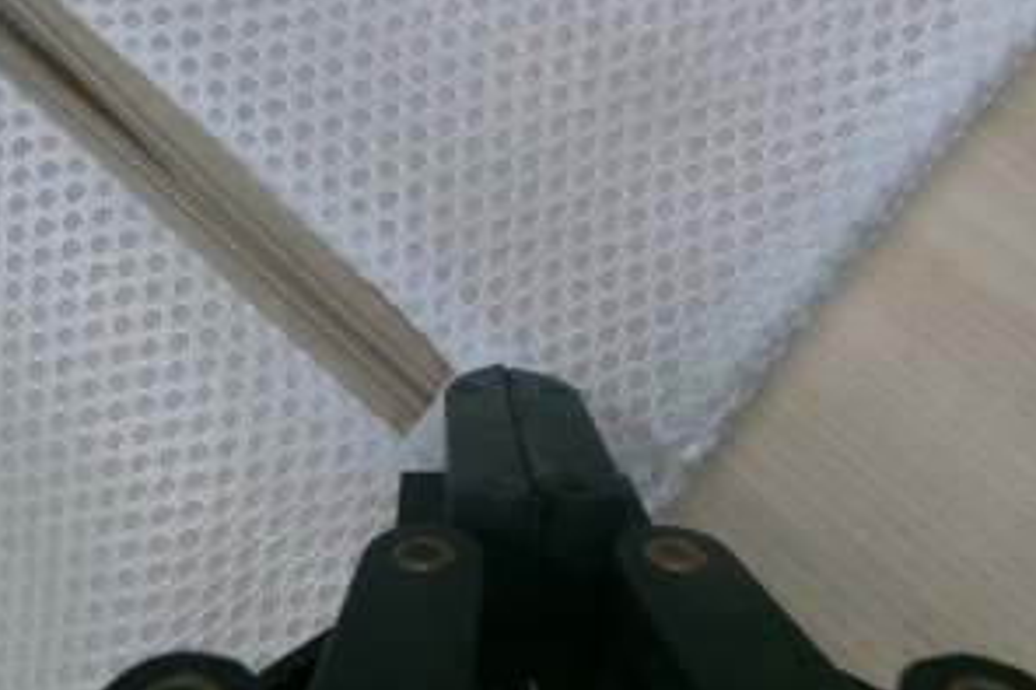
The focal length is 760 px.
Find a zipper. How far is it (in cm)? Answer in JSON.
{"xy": [176, 169], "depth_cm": 12.7}
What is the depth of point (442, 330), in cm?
11.5
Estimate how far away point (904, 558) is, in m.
0.103
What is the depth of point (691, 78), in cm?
11.5
